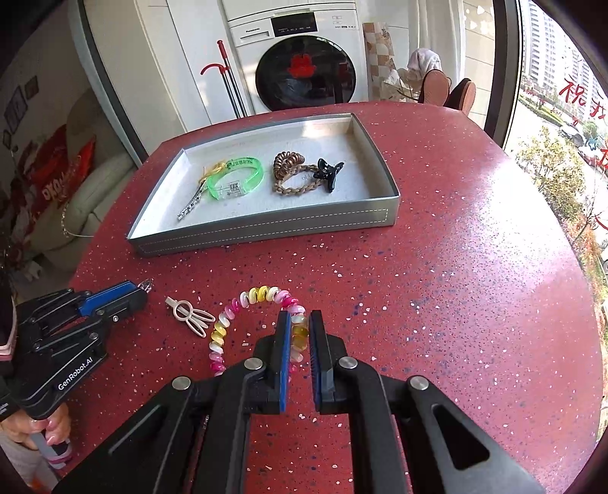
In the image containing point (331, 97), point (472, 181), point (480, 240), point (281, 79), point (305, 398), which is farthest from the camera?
point (331, 97)

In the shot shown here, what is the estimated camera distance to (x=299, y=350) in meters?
0.12

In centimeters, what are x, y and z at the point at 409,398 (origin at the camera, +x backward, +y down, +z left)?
(-5.7, 4.3, -3.4)

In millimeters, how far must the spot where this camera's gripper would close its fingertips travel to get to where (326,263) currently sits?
79

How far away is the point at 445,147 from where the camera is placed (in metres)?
0.28

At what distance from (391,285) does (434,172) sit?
0.18 m

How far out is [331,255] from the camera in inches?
7.89

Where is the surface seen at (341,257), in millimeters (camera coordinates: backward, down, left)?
(-198, -2, -37)

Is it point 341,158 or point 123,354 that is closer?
point 123,354

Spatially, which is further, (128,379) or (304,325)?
(128,379)

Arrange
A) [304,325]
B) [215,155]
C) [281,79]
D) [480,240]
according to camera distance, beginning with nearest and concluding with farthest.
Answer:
[304,325] < [480,240] < [215,155] < [281,79]

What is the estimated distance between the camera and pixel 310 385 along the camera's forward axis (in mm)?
143

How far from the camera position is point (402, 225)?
0.21 meters

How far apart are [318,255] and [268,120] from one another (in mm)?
361

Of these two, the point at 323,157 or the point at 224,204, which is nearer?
the point at 224,204

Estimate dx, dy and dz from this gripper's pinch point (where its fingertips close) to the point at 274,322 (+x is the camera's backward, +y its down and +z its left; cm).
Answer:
(-4.7, 1.2, 1.9)

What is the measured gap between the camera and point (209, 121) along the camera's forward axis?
1082 mm

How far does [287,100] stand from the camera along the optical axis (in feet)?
3.25

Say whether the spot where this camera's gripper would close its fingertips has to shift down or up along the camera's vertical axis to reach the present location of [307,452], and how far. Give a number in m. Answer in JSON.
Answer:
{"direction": "down", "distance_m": 0.090}

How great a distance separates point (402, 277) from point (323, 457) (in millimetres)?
149

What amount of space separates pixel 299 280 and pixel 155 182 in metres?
0.35

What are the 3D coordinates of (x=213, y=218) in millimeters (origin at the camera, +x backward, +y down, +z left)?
(-252, -46, 95)

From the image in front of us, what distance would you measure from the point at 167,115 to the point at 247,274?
39.32 inches

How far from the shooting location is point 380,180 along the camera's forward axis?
0.730 feet

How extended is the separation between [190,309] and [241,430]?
16.1 cm

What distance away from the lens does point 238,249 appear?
0.22 meters

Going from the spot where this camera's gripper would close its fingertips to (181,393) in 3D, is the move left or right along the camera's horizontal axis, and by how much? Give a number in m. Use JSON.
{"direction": "left", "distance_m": 0.037}
